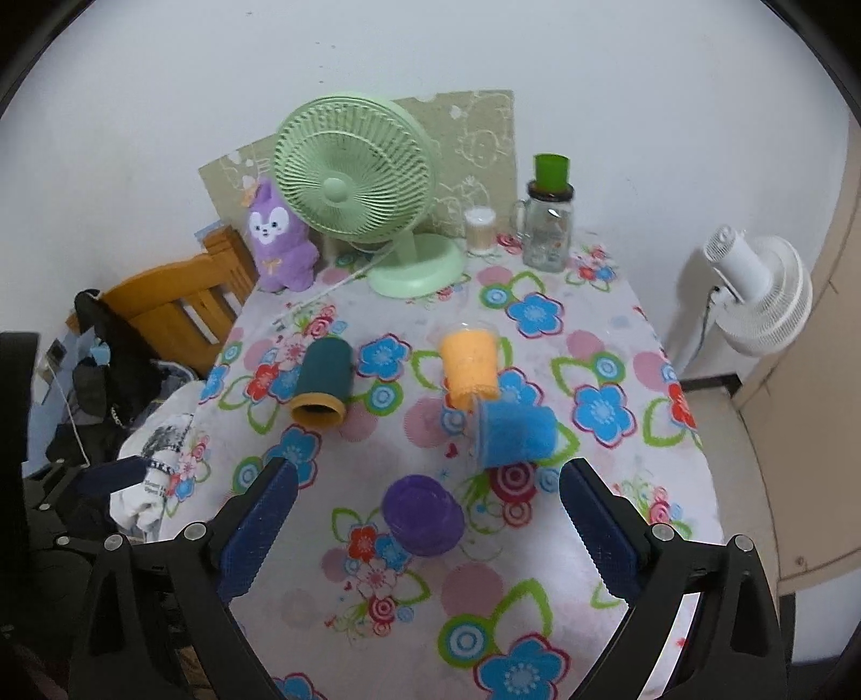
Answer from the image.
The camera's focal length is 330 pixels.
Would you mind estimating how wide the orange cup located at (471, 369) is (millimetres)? 59 mm
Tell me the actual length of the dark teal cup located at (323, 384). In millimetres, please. 119 mm
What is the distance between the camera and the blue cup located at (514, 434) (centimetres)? 28.4 cm
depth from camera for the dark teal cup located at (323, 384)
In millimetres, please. 367 mm
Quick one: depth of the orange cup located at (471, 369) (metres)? 0.342 m
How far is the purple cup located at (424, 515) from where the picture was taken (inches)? 9.3 in
